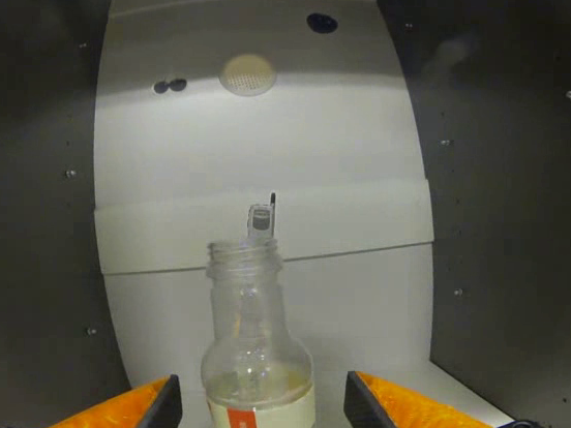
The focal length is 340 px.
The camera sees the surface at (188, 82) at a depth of 29.9cm.
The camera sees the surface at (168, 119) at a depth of 29.3cm.
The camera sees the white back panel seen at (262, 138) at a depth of 29.9cm.
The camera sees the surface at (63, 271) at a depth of 20.9cm.
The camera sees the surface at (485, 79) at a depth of 19.7cm.
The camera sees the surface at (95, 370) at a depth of 21.8cm.
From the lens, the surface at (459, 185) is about 25.7cm away.
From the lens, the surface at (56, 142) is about 21.1cm away.
